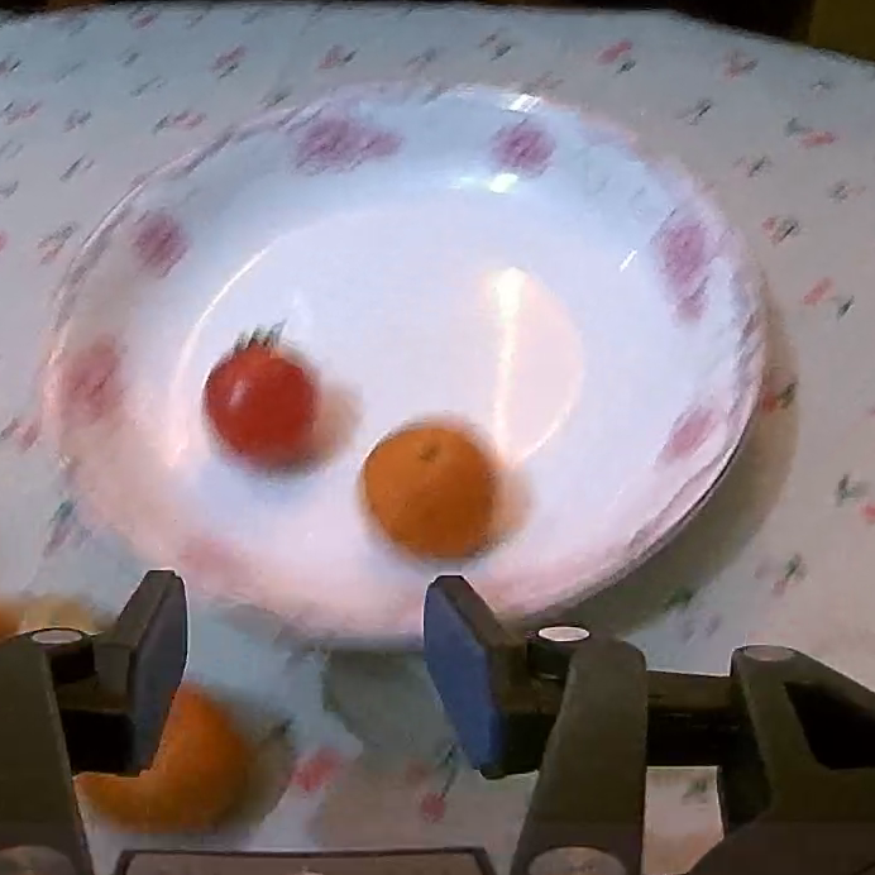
If this image had been mistakenly mirrored left-to-right, on which side of the small orange @ (430,487) would the red tomato @ (262,405) appear, right or left?
Right
In a copy of this image mirrored left-to-right, is the small orange @ (430,487) to the left or right of the red tomato @ (262,405)?
Left
